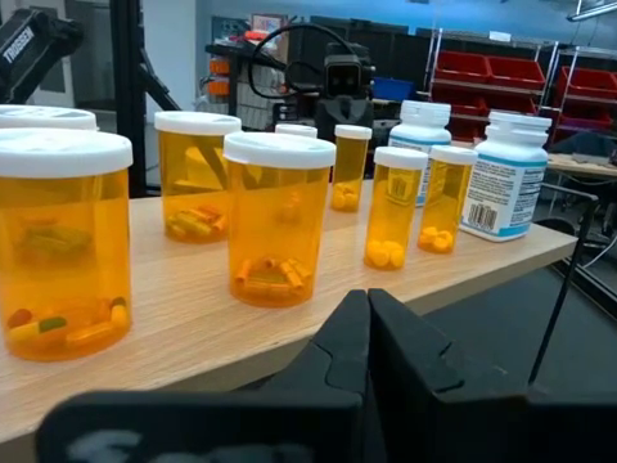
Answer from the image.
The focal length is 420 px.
In the comparison between the spot at <442, 53> and the large orange bottles at <48, 238>, the closer to the camera is the large orange bottles at <48, 238>.
Out of the spot at <286, 304> and the spot at <315, 365>, closest to the camera is the spot at <315, 365>.
The vector from the spot at <315, 365> to the large orange bottles at <48, 238> has a length of 9.5cm.
